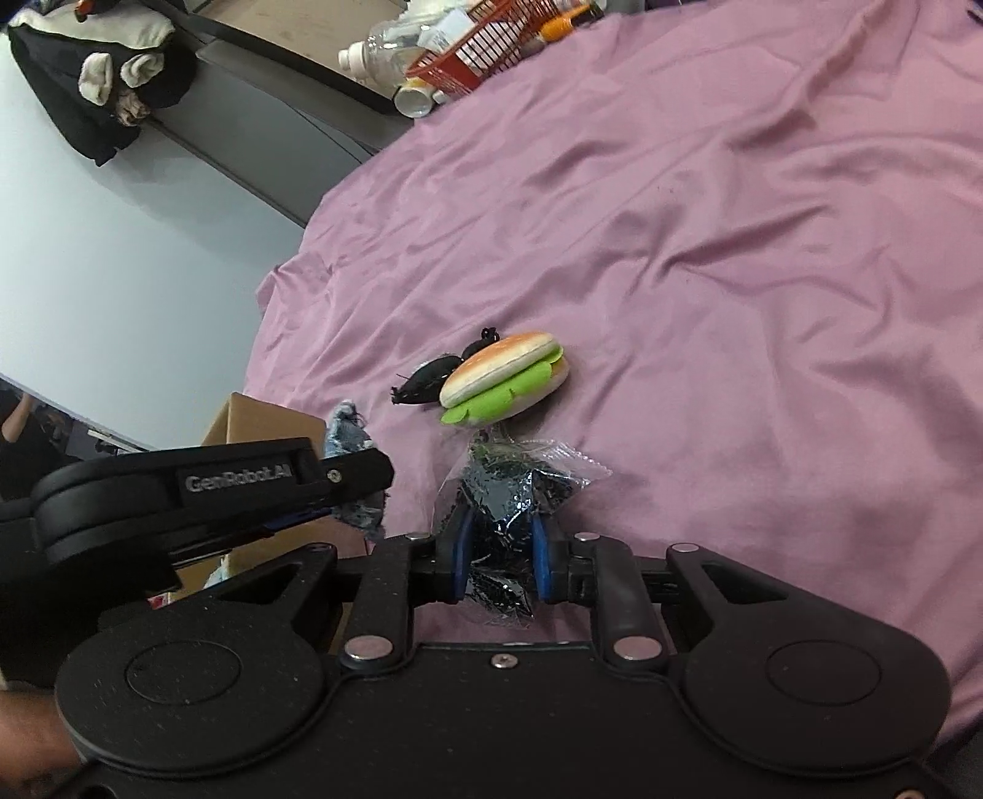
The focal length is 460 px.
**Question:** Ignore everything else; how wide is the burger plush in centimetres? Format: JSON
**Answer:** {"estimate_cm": 3.2}

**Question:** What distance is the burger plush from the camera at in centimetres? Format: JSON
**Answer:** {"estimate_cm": 19.2}

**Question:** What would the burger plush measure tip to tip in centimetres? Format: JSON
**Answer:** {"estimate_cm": 5.8}

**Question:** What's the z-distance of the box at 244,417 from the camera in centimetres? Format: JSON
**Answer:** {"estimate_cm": 25.5}

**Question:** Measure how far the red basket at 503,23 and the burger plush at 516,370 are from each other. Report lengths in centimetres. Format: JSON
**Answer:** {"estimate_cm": 47.1}

